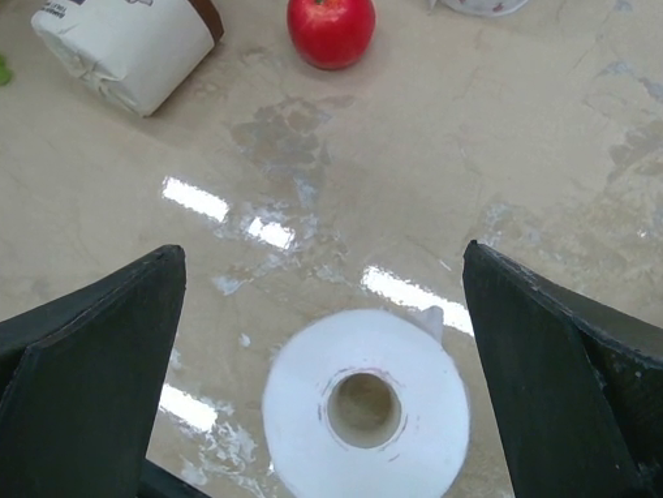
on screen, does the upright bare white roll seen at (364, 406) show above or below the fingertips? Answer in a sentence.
In the frame, the upright bare white roll seen at (364, 406) is below the fingertips.

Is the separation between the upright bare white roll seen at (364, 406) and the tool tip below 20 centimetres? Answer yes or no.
Yes

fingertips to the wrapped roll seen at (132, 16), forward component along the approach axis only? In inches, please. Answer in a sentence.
The forward offset of the wrapped roll seen at (132, 16) from the gripper's fingertips along the gripper's axis is 10.9 inches.

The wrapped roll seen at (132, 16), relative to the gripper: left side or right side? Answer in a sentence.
With respect to the fingers, the wrapped roll seen at (132, 16) is located on the left.

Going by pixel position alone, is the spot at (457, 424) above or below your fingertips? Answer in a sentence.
In the photo, the spot at (457, 424) is below the fingertips.

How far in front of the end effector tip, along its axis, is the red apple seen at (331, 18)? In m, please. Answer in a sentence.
The forward offset of the red apple seen at (331, 18) from the gripper's fingertips along the gripper's axis is 0.292 metres.

